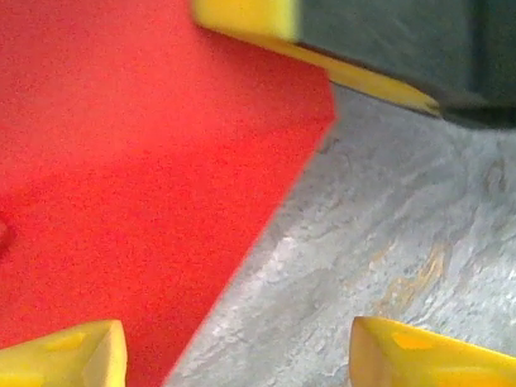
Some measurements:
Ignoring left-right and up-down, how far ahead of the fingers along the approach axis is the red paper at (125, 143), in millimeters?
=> 50 millimeters
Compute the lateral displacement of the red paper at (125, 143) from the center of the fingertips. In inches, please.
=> left 1.1 inches
